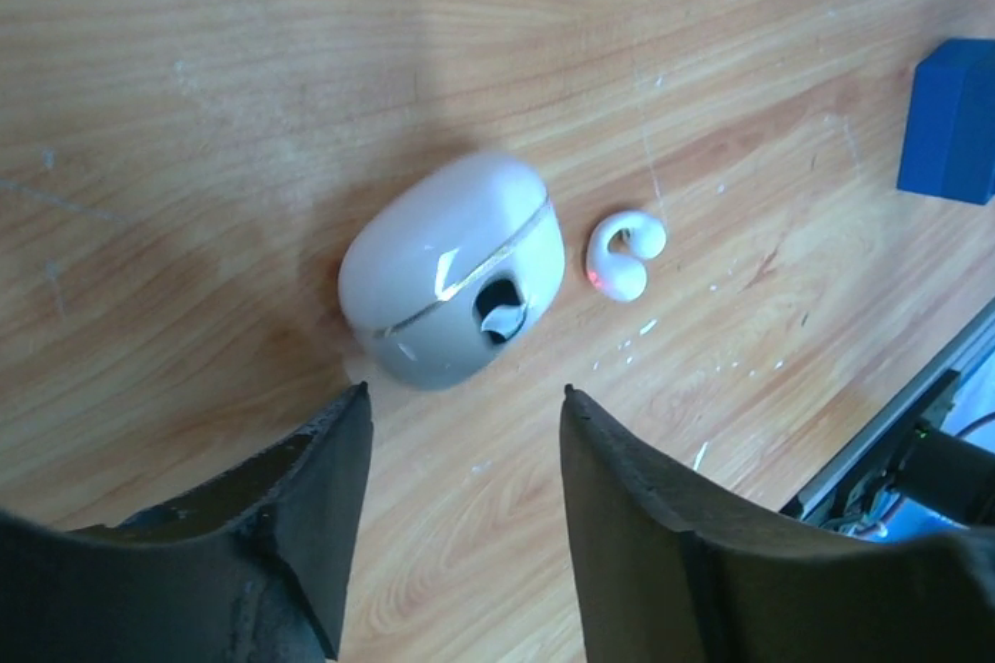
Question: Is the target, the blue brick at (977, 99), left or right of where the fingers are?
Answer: right

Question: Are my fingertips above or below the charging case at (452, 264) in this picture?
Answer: below

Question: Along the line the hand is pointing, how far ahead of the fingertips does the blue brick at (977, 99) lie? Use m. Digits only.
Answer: 0.165

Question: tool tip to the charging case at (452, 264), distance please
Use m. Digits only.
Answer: 0.039

